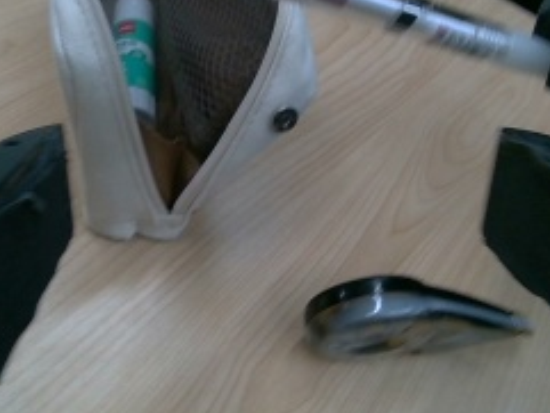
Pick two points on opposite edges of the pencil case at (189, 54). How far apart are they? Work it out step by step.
Actual size ≈ 8.5 cm
Endpoints: (55, 54), (311, 54)
Size in pixels = 311 - 55 = 256 px
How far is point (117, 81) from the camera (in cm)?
15.7
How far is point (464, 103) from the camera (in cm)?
35.0
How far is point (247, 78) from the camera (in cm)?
17.8
